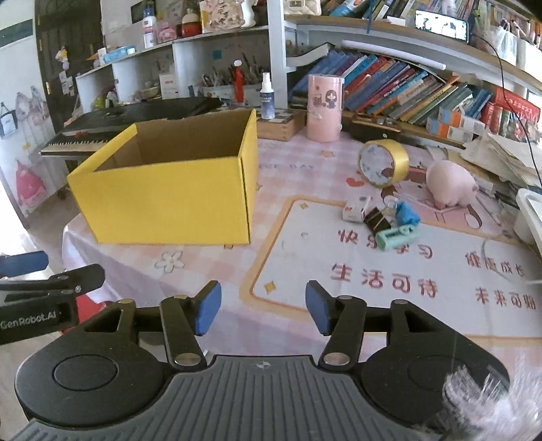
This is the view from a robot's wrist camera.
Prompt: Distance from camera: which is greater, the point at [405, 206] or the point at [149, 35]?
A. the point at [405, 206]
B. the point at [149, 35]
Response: B. the point at [149, 35]

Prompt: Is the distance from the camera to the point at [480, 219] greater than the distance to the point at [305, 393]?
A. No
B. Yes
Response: B. Yes

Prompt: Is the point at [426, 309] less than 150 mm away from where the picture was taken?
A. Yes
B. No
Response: B. No

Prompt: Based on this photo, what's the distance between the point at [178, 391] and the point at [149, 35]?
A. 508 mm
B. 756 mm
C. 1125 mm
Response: C. 1125 mm

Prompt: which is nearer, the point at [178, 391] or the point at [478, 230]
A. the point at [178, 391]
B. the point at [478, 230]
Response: A. the point at [178, 391]

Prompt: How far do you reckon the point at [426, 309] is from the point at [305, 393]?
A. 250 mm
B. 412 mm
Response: A. 250 mm

